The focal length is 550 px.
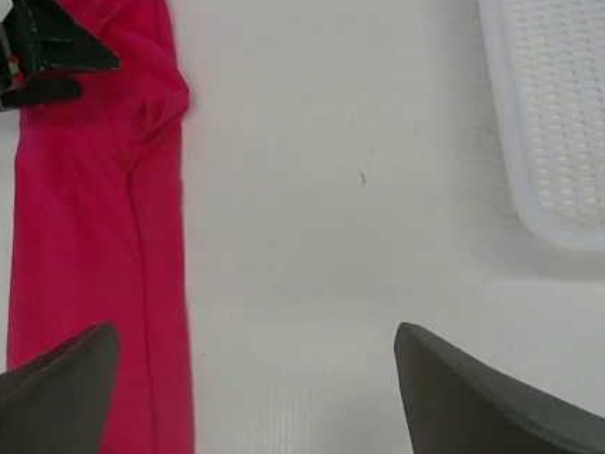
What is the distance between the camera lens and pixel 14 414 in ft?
0.272

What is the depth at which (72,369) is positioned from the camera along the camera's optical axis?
0.109 meters

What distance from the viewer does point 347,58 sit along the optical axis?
53.4 centimetres

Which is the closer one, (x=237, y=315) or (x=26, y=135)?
(x=237, y=315)

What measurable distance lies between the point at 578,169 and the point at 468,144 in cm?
8.6

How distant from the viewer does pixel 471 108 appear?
0.497m

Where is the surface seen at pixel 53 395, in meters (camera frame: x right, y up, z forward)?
(-0.047, -0.031, 0.099)

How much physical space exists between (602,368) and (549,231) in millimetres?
131

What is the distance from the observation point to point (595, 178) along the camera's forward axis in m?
0.451

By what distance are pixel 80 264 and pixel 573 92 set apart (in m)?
0.444

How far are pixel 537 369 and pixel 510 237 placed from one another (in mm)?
103

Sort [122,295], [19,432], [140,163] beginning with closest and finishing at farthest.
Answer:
[19,432], [122,295], [140,163]

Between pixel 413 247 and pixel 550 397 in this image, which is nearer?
pixel 550 397

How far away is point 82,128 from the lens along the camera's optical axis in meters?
0.527

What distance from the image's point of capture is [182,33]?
1.889ft

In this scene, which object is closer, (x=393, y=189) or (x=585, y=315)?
(x=585, y=315)

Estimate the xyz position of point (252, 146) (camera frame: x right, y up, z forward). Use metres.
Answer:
(-0.045, 0.073, 0.511)

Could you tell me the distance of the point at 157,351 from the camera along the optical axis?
44.4cm

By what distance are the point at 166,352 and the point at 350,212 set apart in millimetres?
193

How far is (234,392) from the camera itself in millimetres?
430

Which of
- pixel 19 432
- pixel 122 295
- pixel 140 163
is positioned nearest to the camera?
pixel 19 432

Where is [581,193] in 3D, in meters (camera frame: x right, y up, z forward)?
(0.215, 0.025, 0.447)

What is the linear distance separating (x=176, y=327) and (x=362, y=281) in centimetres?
15.7
